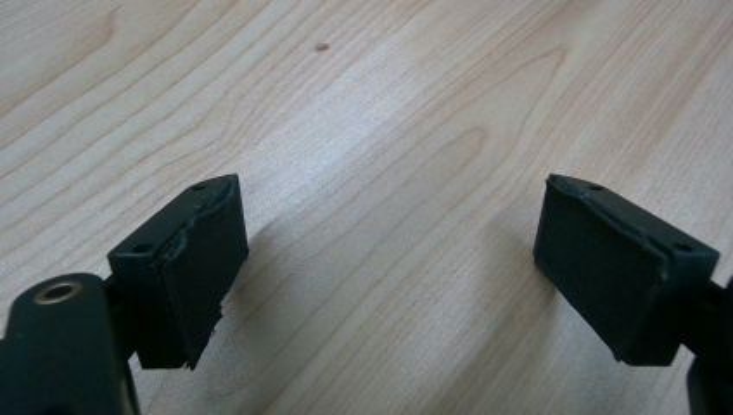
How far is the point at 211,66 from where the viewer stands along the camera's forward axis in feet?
0.42

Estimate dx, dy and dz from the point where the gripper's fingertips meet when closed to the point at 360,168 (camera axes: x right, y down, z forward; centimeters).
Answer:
(-0.7, -0.7, 0.5)

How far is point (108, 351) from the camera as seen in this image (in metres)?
0.05

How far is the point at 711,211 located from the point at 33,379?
15.4 centimetres

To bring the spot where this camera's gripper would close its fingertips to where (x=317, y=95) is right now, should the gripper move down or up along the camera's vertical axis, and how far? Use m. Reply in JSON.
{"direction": "up", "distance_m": 0.032}

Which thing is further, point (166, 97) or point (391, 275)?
point (166, 97)

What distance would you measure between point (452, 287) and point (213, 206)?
6.2 centimetres

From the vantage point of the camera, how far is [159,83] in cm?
12.5

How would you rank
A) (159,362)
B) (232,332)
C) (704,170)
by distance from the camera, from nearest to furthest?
(159,362)
(232,332)
(704,170)

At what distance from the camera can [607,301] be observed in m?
0.07

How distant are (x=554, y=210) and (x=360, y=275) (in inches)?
1.93

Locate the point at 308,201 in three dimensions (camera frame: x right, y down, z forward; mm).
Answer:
(-17, -2, 108)

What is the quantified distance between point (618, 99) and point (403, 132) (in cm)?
7.4

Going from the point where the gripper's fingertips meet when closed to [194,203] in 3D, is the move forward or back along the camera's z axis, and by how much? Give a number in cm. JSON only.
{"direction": "back", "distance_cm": 3.4}

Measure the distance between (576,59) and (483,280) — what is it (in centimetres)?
9.0

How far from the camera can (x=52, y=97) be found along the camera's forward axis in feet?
0.40

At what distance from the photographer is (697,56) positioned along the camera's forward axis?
133mm

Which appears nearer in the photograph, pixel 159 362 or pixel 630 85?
pixel 159 362

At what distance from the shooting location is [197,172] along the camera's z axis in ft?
0.37

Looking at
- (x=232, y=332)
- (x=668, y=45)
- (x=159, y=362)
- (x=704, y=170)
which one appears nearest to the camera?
(x=159, y=362)

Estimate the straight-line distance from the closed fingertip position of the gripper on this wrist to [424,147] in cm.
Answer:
2.1

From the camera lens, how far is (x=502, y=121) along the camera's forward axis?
120mm

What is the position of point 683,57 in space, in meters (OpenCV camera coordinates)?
(0.113, -0.053, 0.133)

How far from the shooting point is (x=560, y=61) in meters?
0.13

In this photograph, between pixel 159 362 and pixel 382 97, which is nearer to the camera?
pixel 159 362

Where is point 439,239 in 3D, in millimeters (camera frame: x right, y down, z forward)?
(20, 9, 104)

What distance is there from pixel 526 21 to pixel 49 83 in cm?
16.9
